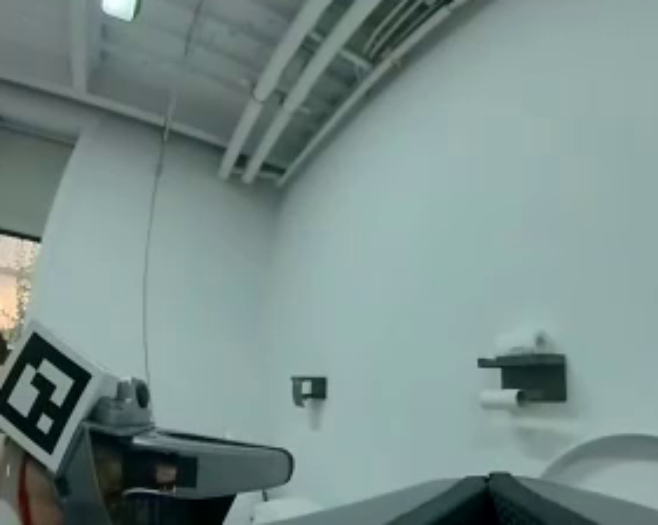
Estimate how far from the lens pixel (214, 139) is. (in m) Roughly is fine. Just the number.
2.7
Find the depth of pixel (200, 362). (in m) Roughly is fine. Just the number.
2.4
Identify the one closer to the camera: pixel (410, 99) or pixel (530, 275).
pixel (530, 275)
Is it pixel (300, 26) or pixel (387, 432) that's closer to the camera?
pixel (387, 432)
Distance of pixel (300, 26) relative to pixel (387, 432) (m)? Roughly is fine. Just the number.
1.7
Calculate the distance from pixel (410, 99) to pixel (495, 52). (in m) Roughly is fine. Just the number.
0.5
